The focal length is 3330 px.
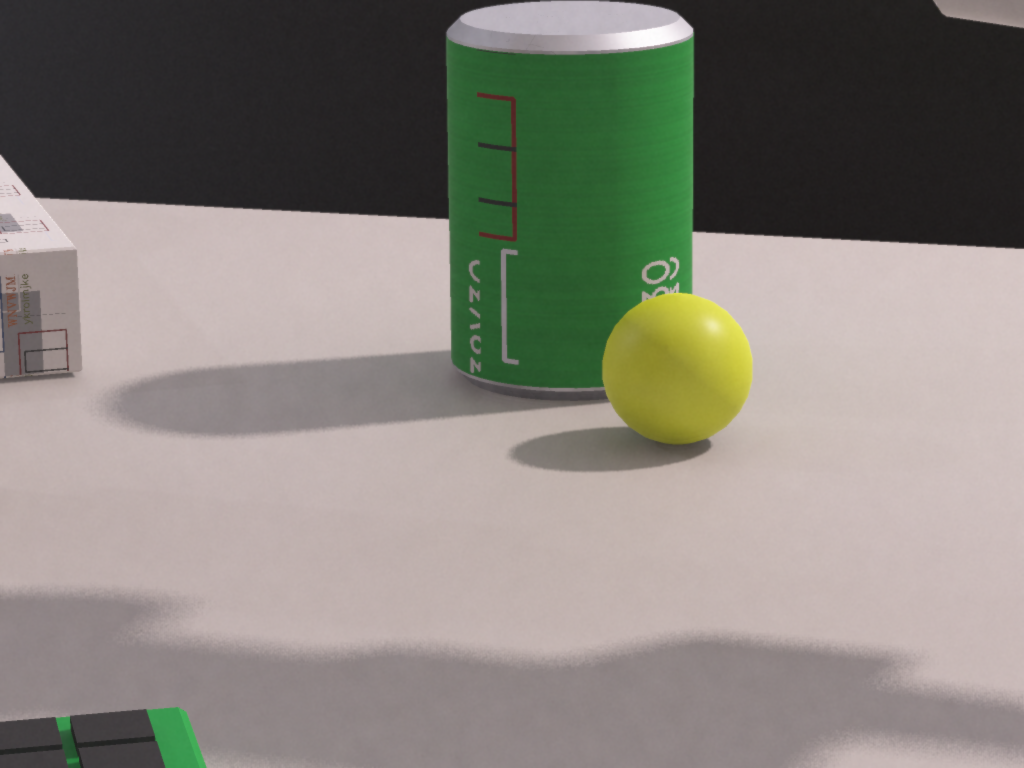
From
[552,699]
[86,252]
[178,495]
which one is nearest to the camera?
[552,699]

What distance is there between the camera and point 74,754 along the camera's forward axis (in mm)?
683

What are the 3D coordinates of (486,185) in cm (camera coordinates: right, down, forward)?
(-0.8, -5.9, 98.2)

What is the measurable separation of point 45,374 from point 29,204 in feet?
0.253

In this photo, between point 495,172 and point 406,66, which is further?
point 406,66

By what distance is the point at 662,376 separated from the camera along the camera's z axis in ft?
3.032

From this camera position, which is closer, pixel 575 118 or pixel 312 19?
pixel 575 118

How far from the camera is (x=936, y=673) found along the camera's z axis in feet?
2.507

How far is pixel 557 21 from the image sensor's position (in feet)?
3.245

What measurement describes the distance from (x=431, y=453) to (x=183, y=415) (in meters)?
0.085

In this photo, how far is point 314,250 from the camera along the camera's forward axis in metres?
1.191

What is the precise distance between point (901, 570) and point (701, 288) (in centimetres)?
30.6

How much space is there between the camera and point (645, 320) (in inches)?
36.66

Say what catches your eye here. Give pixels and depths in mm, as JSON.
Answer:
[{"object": "can", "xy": [564, 185], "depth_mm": 972}]

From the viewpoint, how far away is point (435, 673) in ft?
2.518

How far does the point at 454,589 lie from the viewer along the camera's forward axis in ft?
2.708

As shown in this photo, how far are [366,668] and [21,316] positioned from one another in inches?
11.19

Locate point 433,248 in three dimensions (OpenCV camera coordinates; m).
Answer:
(-0.028, -0.049, 1.193)
